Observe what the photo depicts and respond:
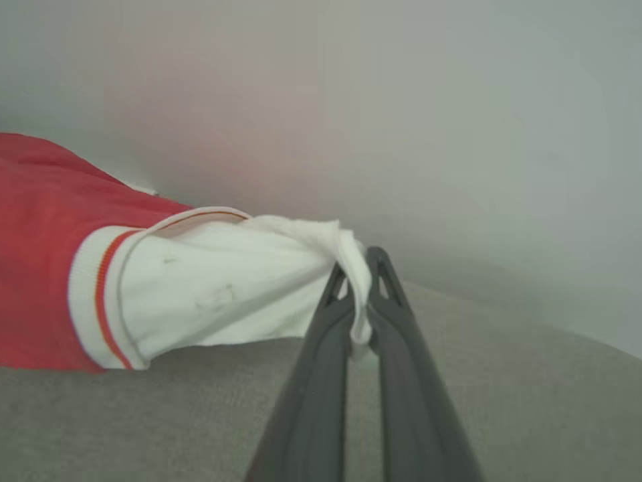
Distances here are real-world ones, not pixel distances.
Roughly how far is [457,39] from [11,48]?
52.1 centimetres

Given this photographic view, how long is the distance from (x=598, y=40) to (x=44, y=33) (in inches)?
22.29

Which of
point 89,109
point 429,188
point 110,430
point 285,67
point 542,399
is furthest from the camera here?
point 89,109

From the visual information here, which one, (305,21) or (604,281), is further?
(604,281)

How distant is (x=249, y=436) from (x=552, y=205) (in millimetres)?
379

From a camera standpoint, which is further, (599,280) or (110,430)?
(599,280)

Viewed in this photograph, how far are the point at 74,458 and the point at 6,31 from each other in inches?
19.26

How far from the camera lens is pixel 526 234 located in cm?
38.6

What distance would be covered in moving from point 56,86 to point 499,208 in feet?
1.896

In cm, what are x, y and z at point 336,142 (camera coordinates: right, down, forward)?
(1.9, -11.4, 37.5)

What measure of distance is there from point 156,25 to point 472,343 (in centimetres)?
42.5

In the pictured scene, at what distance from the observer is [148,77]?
0.386 m

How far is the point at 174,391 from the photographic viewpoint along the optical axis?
0.646 ft

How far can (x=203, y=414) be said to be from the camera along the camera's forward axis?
0.190 meters

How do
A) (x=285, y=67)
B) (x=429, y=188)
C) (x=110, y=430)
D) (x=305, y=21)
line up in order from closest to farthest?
1. (x=110, y=430)
2. (x=305, y=21)
3. (x=285, y=67)
4. (x=429, y=188)

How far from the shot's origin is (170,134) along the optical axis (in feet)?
1.438

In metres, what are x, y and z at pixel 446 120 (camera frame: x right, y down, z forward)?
(0.128, -0.124, 0.317)

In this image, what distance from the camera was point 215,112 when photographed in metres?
0.393

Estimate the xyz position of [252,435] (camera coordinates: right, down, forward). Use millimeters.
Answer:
(-38, 108, 185)

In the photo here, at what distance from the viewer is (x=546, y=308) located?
1.530ft

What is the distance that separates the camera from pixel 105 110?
441mm

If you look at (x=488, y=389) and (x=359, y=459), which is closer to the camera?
(x=359, y=459)

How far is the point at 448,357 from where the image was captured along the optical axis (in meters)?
0.232
